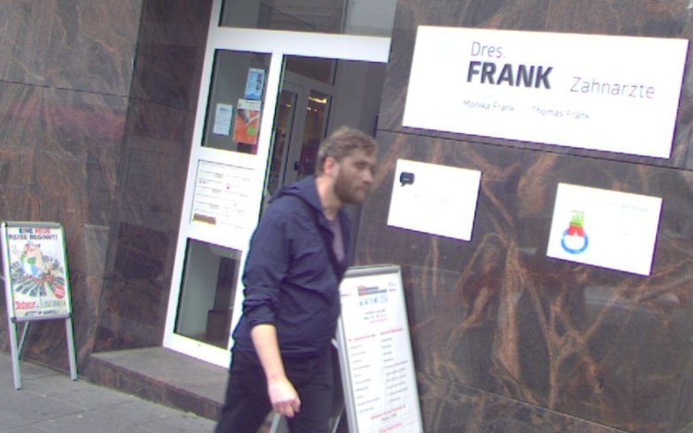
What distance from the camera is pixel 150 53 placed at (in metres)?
6.01

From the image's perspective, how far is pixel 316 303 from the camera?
3138mm

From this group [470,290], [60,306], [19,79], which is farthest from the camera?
[19,79]

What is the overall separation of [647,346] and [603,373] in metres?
0.26

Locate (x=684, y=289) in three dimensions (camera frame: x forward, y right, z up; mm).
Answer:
(3857, 1538, -321)

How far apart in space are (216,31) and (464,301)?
3047 mm

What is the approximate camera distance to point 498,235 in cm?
437

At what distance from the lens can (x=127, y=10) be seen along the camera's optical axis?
5.94m

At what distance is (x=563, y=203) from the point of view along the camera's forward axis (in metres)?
4.20

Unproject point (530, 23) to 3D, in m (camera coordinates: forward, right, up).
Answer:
(4.35, 0.94, 0.94)

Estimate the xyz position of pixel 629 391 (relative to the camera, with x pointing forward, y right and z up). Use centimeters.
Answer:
(394, 132, -78)

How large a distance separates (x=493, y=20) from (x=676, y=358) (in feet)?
6.09

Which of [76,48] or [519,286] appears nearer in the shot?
[519,286]

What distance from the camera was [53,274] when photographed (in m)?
5.98

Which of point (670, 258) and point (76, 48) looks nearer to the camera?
point (670, 258)

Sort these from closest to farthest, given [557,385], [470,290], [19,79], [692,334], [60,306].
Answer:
[692,334] < [557,385] < [470,290] < [60,306] < [19,79]

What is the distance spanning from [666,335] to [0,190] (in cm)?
490

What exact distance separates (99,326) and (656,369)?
3702 millimetres

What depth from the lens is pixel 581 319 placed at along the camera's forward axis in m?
4.07

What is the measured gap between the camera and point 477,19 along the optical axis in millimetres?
4509

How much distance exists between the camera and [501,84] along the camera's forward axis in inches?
172

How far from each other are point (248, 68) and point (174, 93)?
2.58 ft

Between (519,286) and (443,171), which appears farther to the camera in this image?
(443,171)
